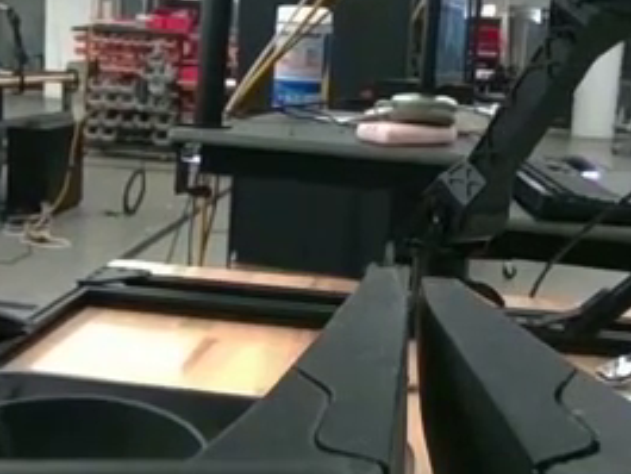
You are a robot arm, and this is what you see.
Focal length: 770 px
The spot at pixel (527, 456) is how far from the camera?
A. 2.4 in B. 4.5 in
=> A.
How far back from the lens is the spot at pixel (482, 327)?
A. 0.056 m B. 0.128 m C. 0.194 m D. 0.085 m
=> D.
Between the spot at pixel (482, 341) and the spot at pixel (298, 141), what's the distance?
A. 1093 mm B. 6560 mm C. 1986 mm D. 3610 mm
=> A.
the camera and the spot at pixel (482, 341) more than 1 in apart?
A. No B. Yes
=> B.
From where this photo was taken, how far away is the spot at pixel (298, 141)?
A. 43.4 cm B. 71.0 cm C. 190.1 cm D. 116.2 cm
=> D.
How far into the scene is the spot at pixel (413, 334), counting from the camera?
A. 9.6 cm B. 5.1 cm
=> A.
